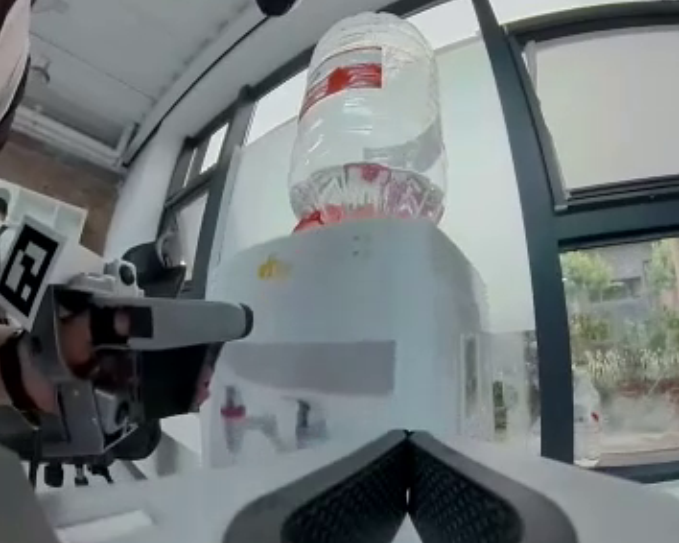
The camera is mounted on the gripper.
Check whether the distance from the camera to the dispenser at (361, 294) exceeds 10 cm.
Yes.
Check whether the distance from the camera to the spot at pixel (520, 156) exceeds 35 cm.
Yes.
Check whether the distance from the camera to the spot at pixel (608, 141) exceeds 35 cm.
Yes.
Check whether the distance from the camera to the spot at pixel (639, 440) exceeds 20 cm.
Yes.
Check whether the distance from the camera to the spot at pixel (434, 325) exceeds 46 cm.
No.
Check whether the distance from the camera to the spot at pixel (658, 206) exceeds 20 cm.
Yes.
